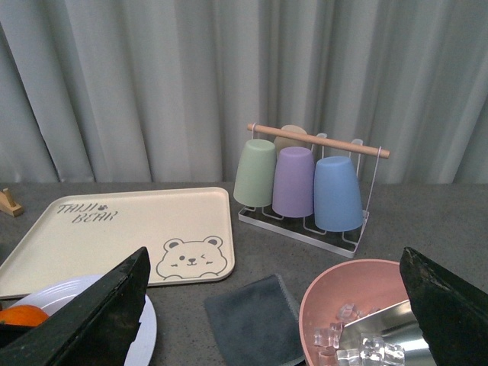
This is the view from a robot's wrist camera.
- Which way does the plate @ (55, 296) travel if it's shoved inward, toward the photo's middle, right or left?
= right
- Suppose a robot drags the plate @ (55, 296) a little to the left. Relative to the image, is that toward the centre or away from the centre?
= away from the centre
